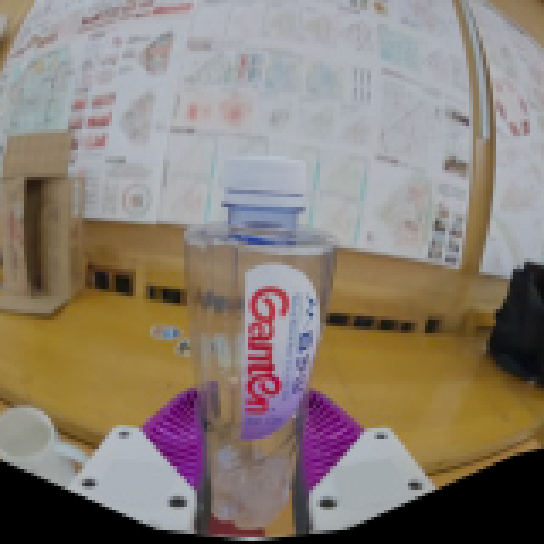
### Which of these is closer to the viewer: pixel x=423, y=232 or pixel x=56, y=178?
Pixel x=56, y=178 is closer.

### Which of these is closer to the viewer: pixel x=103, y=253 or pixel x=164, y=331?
Pixel x=164, y=331 is closer.

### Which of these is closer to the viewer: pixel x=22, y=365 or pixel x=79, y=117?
Pixel x=22, y=365 is closer.

